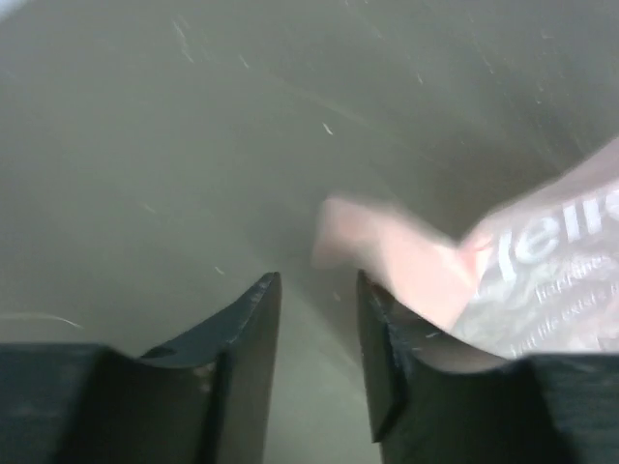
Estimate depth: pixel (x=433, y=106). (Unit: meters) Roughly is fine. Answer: ~0.39 m
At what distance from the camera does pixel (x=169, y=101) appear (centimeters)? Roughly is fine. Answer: ~36 cm
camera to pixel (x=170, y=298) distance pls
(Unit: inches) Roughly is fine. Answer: ~13 in
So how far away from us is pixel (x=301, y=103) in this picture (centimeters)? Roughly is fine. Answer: ~37 cm
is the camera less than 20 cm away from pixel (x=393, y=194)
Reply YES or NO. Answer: NO
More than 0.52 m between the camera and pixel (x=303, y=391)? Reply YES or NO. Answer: NO
